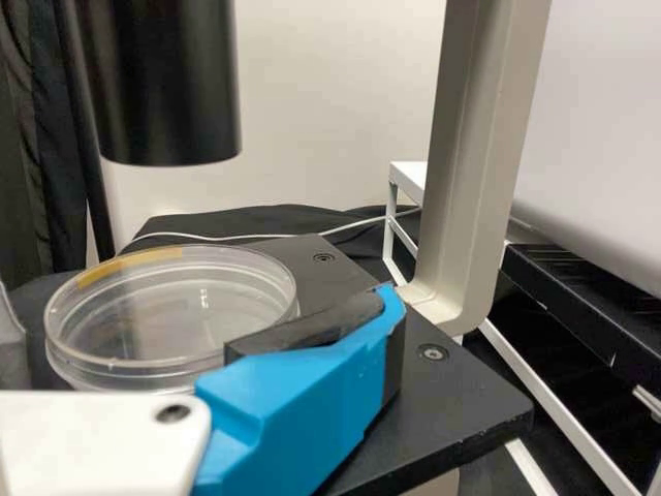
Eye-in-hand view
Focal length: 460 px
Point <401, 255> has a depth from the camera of 67.1 cm.
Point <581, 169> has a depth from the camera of 29.3 cm.
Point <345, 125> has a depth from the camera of 87.0 cm.
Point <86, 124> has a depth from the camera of 78.4 cm.
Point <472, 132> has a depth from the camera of 23.1 cm.
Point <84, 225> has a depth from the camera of 84.6 cm.
